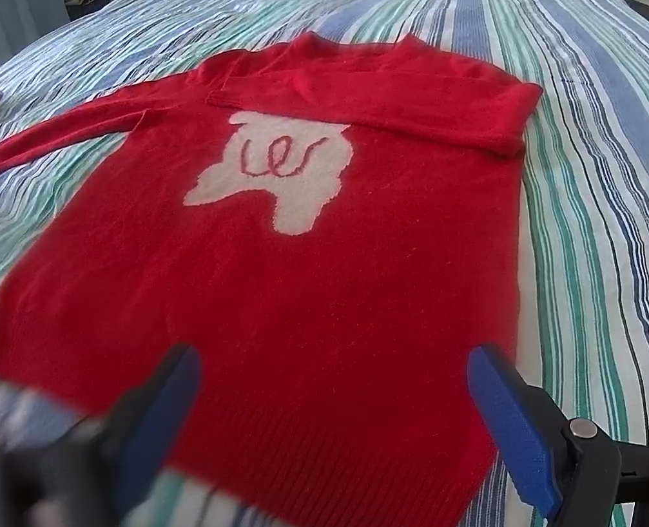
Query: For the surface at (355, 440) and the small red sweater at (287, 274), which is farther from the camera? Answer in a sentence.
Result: As for the surface at (355, 440) and the small red sweater at (287, 274), the farther away is the small red sweater at (287, 274).
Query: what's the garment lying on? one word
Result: bed
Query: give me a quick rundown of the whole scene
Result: A red knit sweater with a cream-colored patch design is laid out on striped fabric, with one sleeve folded across the top and the other stretched out to the left. Two gripper fingers with blue pads are visible at the bottom of the frame.
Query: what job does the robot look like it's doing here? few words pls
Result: folding a piece of clothing
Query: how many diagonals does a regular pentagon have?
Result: A regular pentagon has five diagonals.
